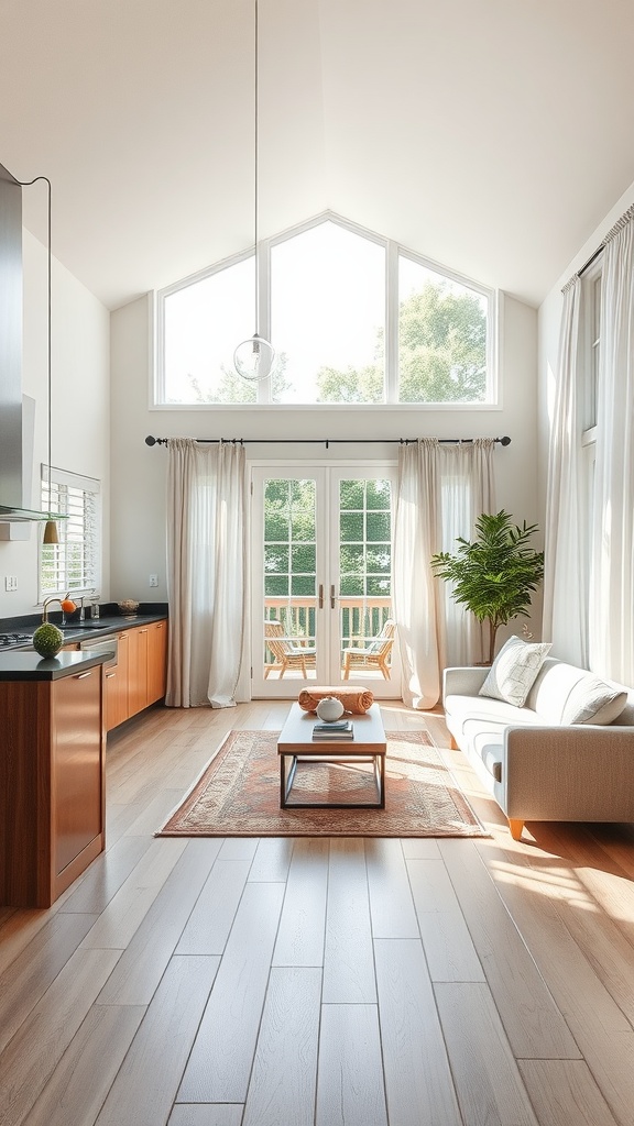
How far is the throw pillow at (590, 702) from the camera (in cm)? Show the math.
Opposite edges: (566, 700), (627, 700)
Physical size ≈ 29.2 cm
Apparent size = 627 - 566 = 61 px
Focal length ≈ 830 px
Distance from the camera = focal length × physical size / apparent size = 830 × 29.2 / 61 = 397.3 cm
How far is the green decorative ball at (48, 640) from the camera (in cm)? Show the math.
Opposite edges: (47, 621), (47, 659)
Physical size ≈ 15.9 cm
Apparent size = 659 - 621 = 38 px
Distance from the camera = focal length × physical size / apparent size = 830 × 15.9 / 38 = 347.3 cm
